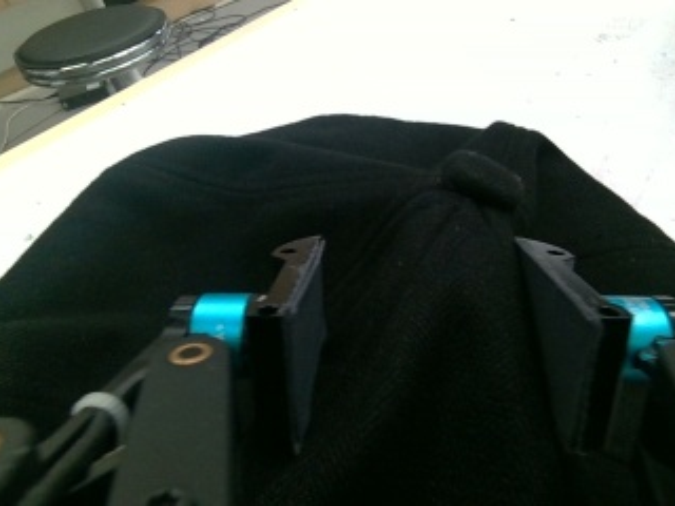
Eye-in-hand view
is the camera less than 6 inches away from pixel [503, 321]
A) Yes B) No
A
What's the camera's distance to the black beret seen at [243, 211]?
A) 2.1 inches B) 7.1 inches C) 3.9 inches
B
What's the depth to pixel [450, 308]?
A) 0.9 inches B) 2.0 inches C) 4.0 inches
C
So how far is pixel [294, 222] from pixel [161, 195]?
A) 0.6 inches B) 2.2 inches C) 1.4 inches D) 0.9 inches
B
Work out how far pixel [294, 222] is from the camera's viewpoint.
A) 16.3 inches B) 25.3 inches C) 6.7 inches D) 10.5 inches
C
